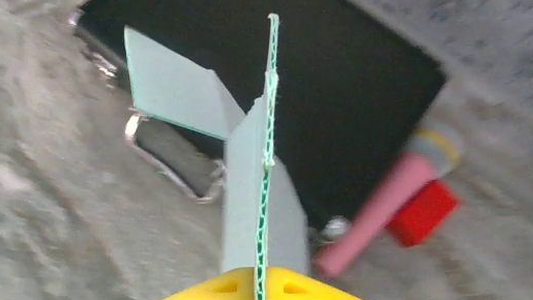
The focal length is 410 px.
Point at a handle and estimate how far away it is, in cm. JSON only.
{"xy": [413, 172], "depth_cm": 36.2}
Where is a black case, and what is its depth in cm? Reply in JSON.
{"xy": [357, 86], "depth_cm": 35.5}
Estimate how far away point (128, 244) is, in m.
0.34
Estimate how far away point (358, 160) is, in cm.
32.7
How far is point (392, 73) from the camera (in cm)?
36.5
